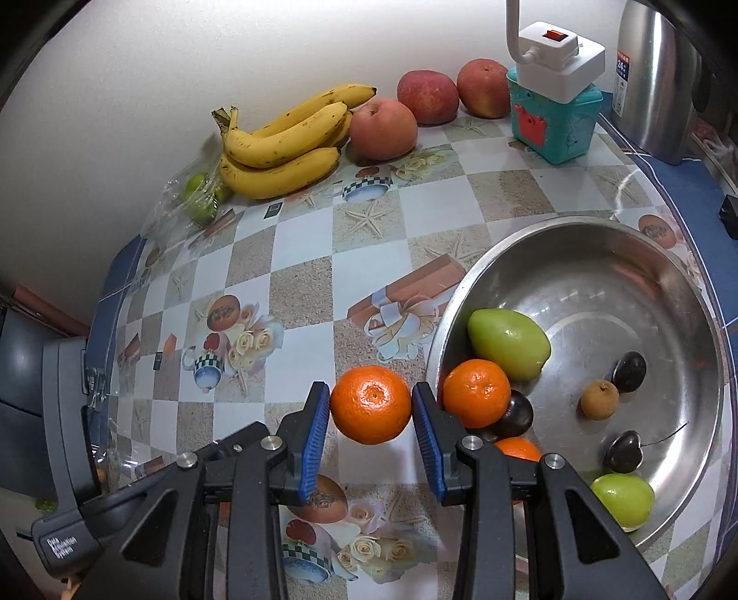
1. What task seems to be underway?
Moving fruit with a gripper
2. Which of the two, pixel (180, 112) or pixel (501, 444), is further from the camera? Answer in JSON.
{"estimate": "pixel (180, 112)"}
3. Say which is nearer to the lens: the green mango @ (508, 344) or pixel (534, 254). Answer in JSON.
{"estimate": "green mango @ (508, 344)"}
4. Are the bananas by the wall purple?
No, they're yellow.
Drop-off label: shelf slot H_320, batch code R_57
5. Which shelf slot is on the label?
The label gives shelf slot H_320.
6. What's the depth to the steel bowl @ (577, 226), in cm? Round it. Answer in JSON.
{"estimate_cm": 15}
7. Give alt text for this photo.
A gripper with blue-lined jaws around an orange fruit, beside a metal basin of fruit on a checked tablecloth.
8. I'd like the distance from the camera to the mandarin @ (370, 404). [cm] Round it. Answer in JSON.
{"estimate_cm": 11}
